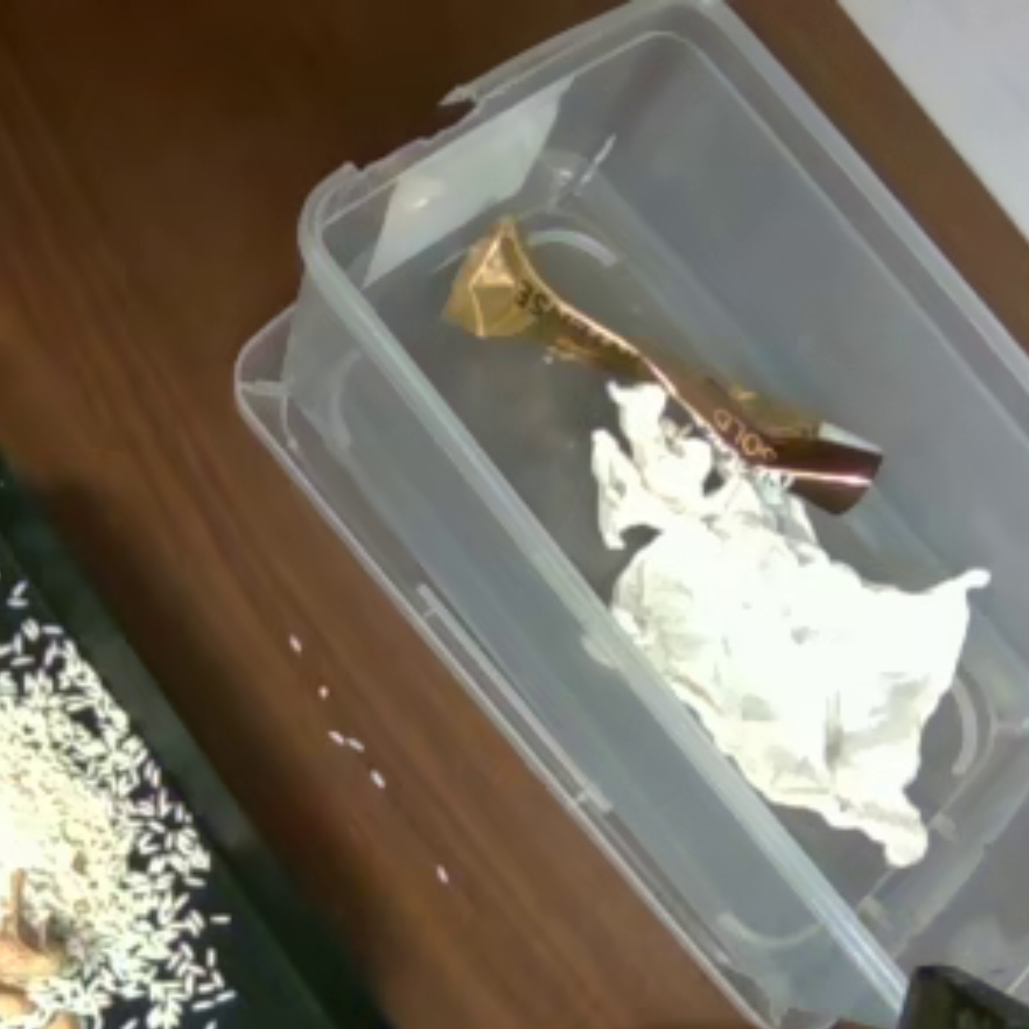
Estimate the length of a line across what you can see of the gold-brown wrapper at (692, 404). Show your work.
Physical span ≈ 17.0 cm
Opposite edges: (467, 262), (852, 505)
Span in the image = √((852 - 467)² + (505 - 262)²) = 455 px
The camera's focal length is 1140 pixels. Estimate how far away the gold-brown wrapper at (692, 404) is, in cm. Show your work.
Depth = focal length · physical span / span in the image = 1140 · 17.0 / 455 = 42.6 cm
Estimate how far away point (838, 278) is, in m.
0.407
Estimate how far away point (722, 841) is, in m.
0.363
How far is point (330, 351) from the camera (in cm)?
36.6
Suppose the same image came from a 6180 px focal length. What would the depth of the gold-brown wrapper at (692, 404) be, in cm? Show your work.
Depth = focal length · physical span / span in the image = 6180 · 17.0 / 455 = 230.9 cm
